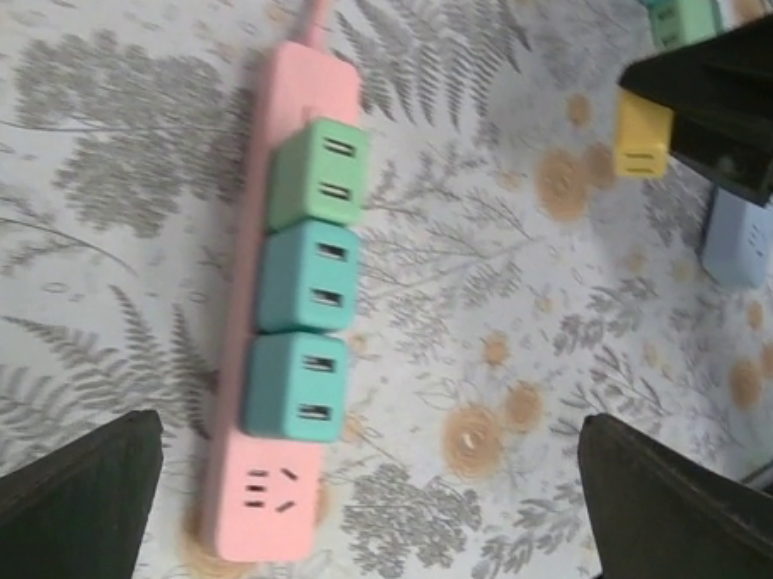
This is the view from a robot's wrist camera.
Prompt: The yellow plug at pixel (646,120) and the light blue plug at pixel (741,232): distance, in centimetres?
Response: 20.0

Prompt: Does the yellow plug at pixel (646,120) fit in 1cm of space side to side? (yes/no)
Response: no

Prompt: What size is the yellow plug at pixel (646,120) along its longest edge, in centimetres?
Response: 3.7

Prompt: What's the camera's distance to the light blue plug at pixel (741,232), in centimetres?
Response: 50.7

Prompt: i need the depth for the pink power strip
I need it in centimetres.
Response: 30.5

